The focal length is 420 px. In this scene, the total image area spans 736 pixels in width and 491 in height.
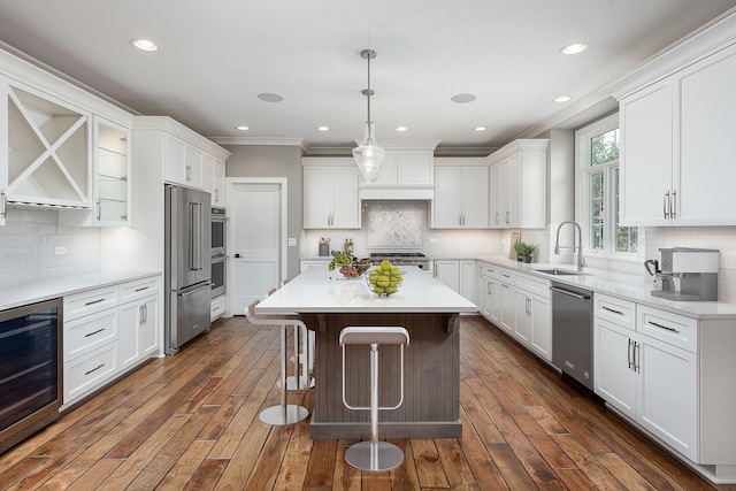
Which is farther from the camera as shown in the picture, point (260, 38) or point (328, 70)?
point (328, 70)

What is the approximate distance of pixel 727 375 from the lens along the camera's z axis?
7.05ft

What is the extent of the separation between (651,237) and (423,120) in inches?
109

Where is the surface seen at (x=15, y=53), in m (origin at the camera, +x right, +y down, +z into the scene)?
(-2.71, -1.48, 3.21)

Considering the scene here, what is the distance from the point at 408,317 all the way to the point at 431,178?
3.96 m

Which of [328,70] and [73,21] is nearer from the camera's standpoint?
[73,21]

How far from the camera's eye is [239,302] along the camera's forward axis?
6141mm

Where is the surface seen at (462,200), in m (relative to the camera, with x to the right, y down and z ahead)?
(1.47, -0.70, 6.49)

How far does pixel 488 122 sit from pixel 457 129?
45 cm

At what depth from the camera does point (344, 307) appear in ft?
7.49

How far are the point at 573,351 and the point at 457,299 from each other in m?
1.54

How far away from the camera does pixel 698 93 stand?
8.36 ft

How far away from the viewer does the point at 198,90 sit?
407 cm

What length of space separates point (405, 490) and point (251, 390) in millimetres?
1746

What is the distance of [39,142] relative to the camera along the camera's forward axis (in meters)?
3.14

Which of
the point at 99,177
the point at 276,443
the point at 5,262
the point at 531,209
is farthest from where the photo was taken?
the point at 531,209

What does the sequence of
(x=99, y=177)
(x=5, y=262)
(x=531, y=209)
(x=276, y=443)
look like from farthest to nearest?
(x=531, y=209)
(x=99, y=177)
(x=5, y=262)
(x=276, y=443)

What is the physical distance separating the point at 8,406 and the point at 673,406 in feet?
12.4

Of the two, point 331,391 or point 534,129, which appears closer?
point 331,391

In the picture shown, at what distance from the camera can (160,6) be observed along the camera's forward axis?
8.50ft

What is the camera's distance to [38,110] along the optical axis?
10.7 feet

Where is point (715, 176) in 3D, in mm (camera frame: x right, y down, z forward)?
(2036, -404, 2445)

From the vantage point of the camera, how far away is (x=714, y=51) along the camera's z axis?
242 cm
